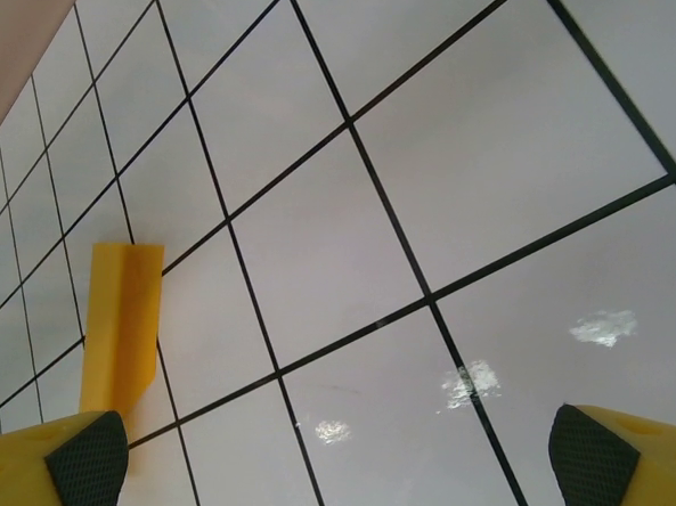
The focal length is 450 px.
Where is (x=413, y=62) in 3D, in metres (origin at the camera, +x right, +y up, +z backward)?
(0.036, 0.091, -0.216)

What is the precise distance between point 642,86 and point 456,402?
0.140 metres

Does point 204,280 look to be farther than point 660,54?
Yes

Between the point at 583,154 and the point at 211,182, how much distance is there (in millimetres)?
213

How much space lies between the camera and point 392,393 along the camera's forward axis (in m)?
0.209

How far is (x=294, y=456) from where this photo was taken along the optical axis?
0.239 metres

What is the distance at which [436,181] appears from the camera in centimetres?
20.5

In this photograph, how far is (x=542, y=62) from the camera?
0.184 meters

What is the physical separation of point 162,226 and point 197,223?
0.039m

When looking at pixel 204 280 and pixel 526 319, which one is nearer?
pixel 526 319

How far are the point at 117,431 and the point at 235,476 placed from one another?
0.654ft

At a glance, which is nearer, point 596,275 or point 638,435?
point 638,435

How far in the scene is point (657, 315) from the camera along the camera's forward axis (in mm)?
156

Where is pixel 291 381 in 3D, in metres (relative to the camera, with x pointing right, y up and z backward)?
(-0.026, -0.070, -0.244)

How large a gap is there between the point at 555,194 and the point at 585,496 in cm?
12.3

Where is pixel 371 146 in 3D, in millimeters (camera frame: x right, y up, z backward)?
(16, 53, -226)

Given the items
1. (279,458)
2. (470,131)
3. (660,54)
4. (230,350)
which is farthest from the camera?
(230,350)

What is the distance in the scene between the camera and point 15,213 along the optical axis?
47.2cm

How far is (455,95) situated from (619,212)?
84mm

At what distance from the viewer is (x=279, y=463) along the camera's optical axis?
24.4 centimetres

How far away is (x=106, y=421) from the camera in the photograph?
0.085m

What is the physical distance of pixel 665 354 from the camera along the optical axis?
6.04 inches

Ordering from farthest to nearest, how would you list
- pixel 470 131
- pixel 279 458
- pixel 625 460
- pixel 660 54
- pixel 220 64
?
pixel 220 64, pixel 279 458, pixel 470 131, pixel 660 54, pixel 625 460
